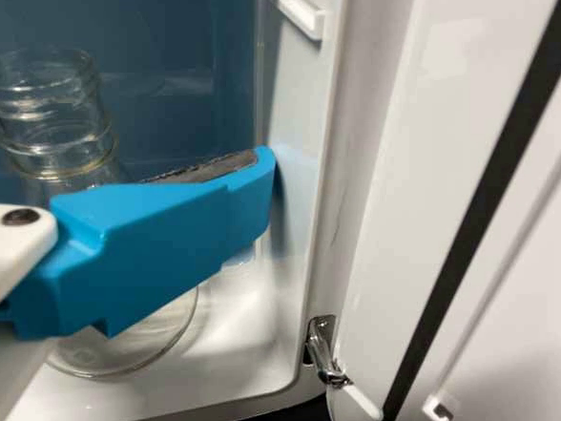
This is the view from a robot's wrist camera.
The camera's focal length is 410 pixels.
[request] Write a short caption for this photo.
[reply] A blue gripper finger reaches into a small white cabinet that holds clear glassware.
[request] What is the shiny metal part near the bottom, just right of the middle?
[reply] A hinge
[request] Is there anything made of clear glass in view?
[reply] Yes, there is.
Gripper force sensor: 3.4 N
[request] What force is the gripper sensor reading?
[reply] 3.4 N
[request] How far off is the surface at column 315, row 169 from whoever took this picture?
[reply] The camera is 132 mm from the surface at column 315, row 169.
